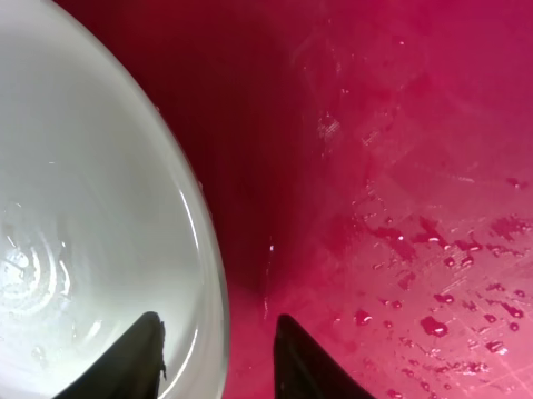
tip-to-white plate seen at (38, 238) offset (mm): left by 63, up by 5 and forward by 39
